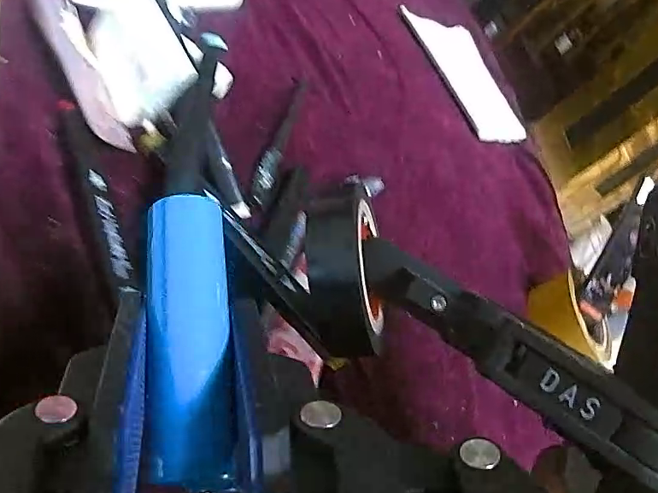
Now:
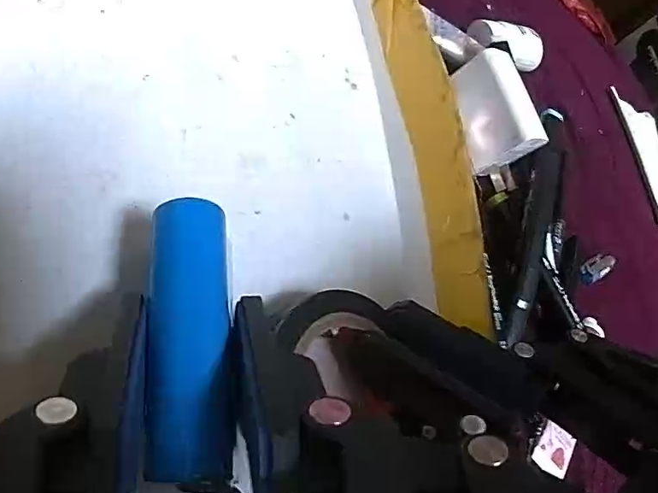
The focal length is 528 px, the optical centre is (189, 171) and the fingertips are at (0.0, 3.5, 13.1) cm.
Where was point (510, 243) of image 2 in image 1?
[160, 187]
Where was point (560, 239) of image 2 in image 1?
[271, 172]
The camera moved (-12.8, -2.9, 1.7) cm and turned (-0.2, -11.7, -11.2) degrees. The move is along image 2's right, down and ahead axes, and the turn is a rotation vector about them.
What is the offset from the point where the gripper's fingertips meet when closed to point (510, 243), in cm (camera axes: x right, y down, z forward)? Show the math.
Same point in image 1: (160, 187)
Lens distortion: too large to triangulate
Depth ≈ 23.5 cm
Right of the camera ≈ 16.6 cm
Down from the camera ≈ 3.7 cm
From the fingertips = (right, down, depth) − fingertips = (16.6, 3.7, 23.5) − (0.0, 3.5, 13.1) = (16.6, 0.2, 10.4) cm
Would closing now pinch that exact spot? no
